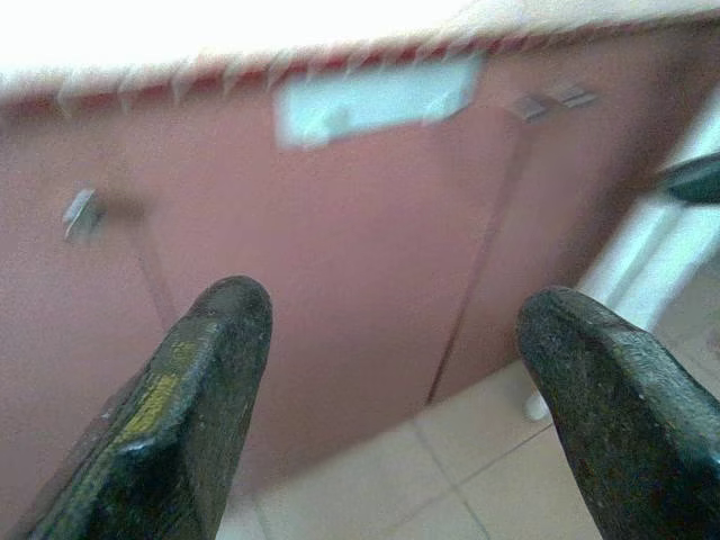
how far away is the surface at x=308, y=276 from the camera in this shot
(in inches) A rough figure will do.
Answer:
I'd estimate 16 inches.
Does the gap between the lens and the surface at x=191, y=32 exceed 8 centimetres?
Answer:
Yes.
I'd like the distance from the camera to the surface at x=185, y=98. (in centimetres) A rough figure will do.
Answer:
24 centimetres, roughly.
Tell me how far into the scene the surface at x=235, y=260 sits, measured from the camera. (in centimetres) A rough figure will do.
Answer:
34 centimetres.
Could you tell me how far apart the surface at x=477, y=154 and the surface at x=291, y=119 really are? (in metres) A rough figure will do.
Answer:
It comes to 0.19 metres.
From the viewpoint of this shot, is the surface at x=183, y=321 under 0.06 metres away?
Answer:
No.
